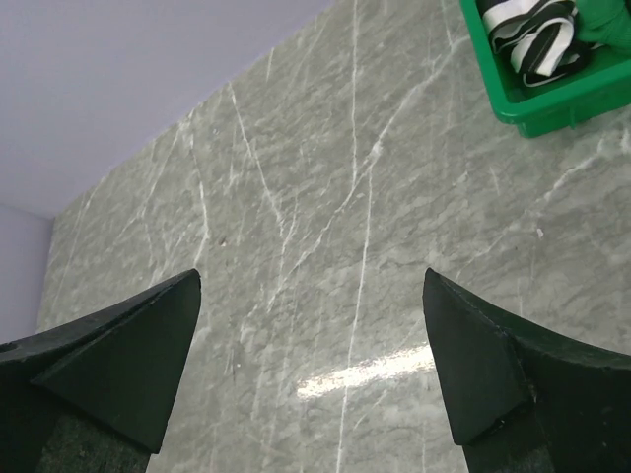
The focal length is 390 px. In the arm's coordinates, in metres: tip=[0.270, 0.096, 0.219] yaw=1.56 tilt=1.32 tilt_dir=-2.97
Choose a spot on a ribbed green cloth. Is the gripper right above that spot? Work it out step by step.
Ribbed green cloth: pixel (603, 19)
Where the gripper would land: (467, 341)
Error right in the image: about 0.143 m
Error up in the image: about 0.224 m
Image right, in the arm's axes = (cos(yaw), sin(yaw)) = (cos(1.56), sin(1.56)) = (0.011, 1.000)
Image up, in the arm's axes = (-sin(yaw), cos(yaw)) = (-1.000, 0.011)
Move = error right * image right + error up * image up = 0.143 * (0.011, 1.000) + 0.224 * (-1.000, 0.011) = (-0.222, 0.145) m
Goal = tip + move = (0.270, 0.096) + (-0.222, 0.145) = (0.048, 0.241) m
Length of the move = sqrt((-0.222)^2 + 0.145^2) = 0.265 m
Lined up (within 0.02 m)? 0.265 >= 0.02, so no
